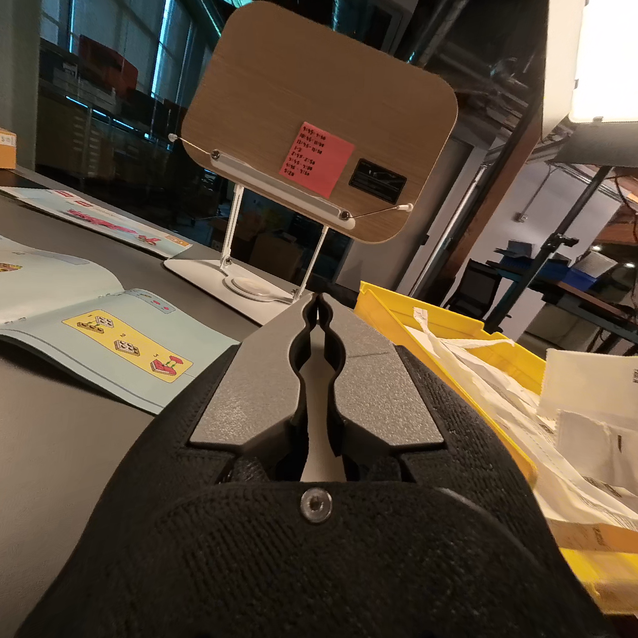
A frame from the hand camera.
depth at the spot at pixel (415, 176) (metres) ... 0.361
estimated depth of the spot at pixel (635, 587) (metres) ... 0.142
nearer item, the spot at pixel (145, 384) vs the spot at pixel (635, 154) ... spot at pixel (145, 384)
